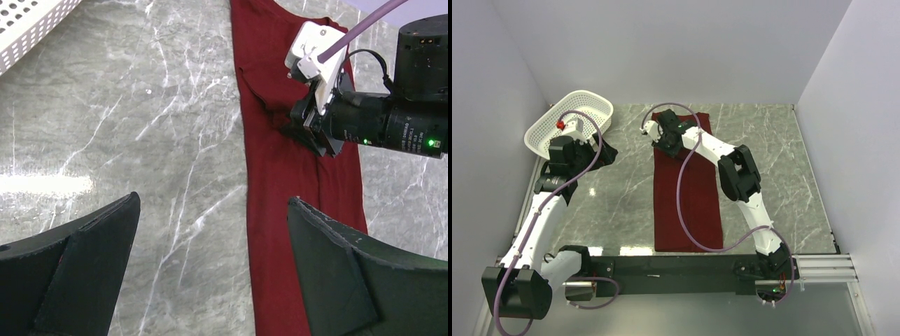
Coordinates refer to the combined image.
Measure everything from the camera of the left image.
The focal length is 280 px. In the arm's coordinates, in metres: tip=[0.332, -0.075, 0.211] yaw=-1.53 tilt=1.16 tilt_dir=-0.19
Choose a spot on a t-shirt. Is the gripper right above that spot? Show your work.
T-shirt: at (280, 189)
Spot straight below the gripper: (140, 217)
Gap right in the picture ≈ 0.200 m
Gap up in the picture ≈ 0.048 m
Picture right, in the arm's axes = (cos(yaw), sin(yaw)) = (cos(-1.53), sin(-1.53)) = (0.041, -0.999)
Picture up, in the arm's axes = (-sin(yaw), cos(yaw)) = (0.999, 0.041)
Move = gap right × picture right + gap up × picture up = 0.200 × (0.041, -0.999) + 0.048 × (0.999, 0.041) = (0.056, -0.198) m
Target = tip + move = (0.332, -0.075) + (0.056, -0.198) = (0.388, -0.273) m
Length of the move = √(0.056² + (-0.198)²) = 0.206 m
Lined up (within 0.02 m)? 0.206 ≥ 0.02, so no
